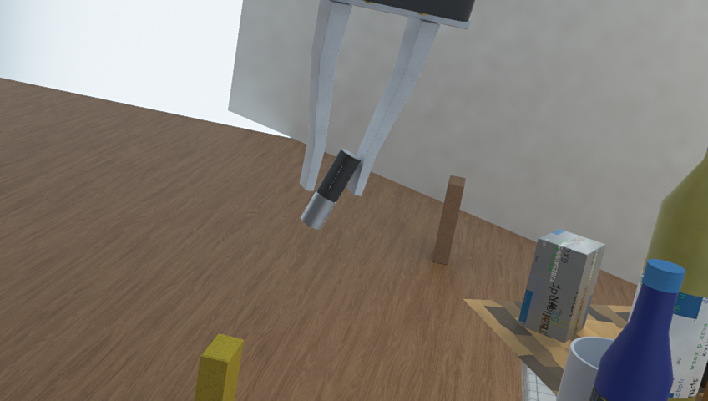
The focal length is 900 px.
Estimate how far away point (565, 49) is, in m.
4.187
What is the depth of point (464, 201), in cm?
468.0
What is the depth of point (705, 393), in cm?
103.3
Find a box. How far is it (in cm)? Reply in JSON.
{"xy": [561, 284], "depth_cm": 112.9}
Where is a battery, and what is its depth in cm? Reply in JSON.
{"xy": [331, 189], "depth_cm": 54.0}
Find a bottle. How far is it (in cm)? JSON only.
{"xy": [643, 342], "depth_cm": 72.8}
